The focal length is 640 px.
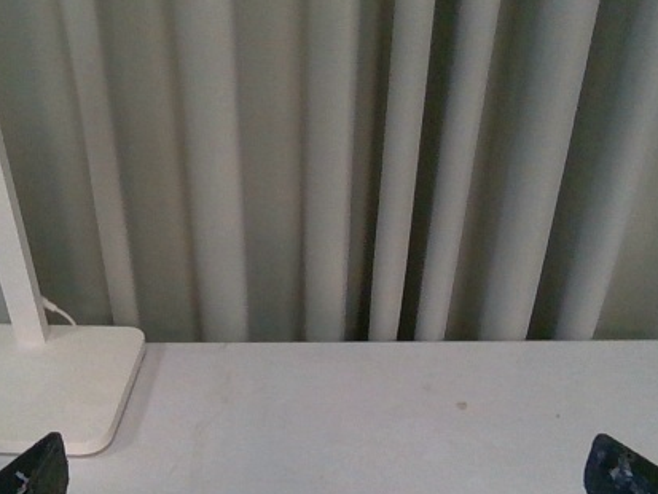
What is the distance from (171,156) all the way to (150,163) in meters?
0.020

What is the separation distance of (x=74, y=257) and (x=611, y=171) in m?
0.488

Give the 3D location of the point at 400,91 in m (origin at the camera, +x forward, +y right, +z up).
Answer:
(0.521, 0.055, 0.121)

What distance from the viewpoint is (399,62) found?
0.514 metres

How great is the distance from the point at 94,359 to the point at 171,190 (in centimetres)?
16.7

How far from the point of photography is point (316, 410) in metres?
0.509

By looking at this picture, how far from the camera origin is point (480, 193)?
593mm

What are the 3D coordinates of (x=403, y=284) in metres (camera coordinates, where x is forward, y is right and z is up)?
(0.632, 0.072, -0.038)

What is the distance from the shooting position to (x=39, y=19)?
0.513 metres

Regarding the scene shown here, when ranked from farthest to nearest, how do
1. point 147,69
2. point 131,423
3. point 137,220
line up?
point 137,220 > point 147,69 > point 131,423

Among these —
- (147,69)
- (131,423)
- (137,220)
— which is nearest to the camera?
(131,423)

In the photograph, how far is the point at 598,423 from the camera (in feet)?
1.677

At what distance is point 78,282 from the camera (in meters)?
0.612

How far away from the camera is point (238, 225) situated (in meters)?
0.581

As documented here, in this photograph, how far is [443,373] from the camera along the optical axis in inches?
22.19

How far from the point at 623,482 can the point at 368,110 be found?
48.5 cm

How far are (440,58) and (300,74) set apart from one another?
114 mm

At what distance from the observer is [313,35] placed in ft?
1.699

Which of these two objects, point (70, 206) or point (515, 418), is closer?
point (515, 418)

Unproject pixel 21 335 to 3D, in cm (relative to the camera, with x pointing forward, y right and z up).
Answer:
(52.9, -27.1, -7.7)

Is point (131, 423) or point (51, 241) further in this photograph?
point (51, 241)

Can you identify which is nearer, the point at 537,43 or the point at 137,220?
the point at 537,43

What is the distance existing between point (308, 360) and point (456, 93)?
25.8 cm
